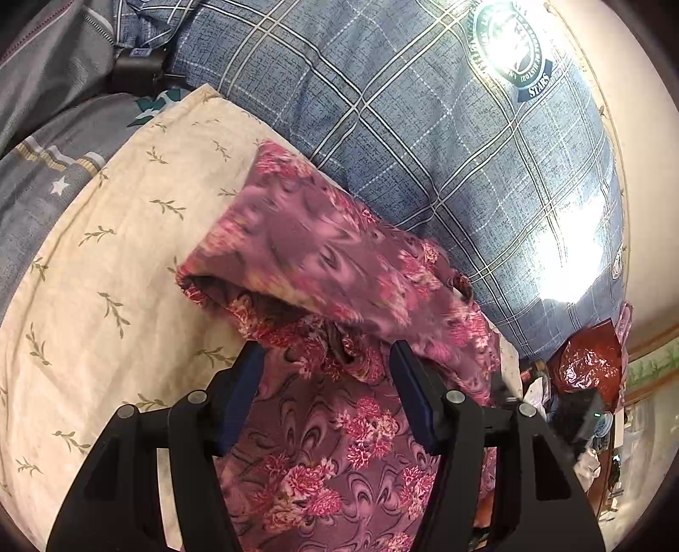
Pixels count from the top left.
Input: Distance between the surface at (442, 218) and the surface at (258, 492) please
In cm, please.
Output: Around 32.7 cm
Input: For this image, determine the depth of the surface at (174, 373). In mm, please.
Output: Around 114 mm
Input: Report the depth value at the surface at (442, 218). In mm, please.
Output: Around 297 mm
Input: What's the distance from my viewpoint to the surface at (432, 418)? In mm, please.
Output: Around 69 mm
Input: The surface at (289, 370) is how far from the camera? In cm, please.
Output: Around 15.0 cm
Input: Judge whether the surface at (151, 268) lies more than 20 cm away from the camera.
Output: Nope
